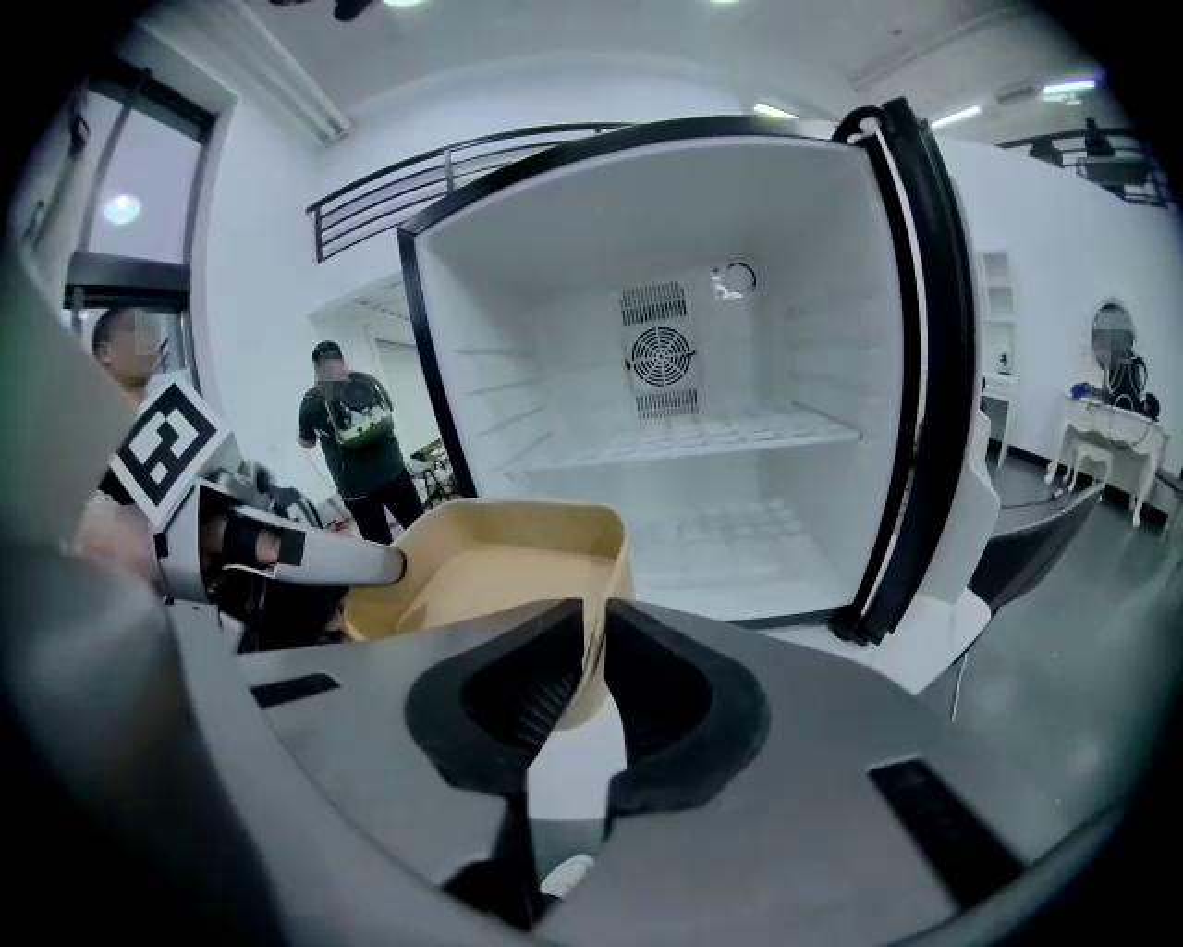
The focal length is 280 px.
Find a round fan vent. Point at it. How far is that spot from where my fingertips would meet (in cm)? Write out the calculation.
Where the fingertips would meet: pixel (578, 598), depth: about 10.7 cm
Round fan vent: pixel (662, 354), depth: about 35.7 cm
Forward = object depth - fingertip depth = 35.7 - 10.7 = 25.0 cm
Right of the fingertips: about 9.7 cm
Down from the fingertips: about -20.4 cm
Total distance = sqrt(forward^2 + right^2 + down^2) = sqrt(25.0^2 + 9.7^2 + (-20.4)^2) = 33.7 cm
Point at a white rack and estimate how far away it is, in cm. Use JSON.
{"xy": [742, 431], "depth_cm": 26.7}
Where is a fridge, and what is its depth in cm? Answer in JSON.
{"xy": [712, 330], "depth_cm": 34.3}
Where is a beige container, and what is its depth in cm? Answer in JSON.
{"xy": [477, 557], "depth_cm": 18.8}
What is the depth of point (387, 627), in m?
0.14
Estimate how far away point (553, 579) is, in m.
0.16
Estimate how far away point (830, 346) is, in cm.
21.9
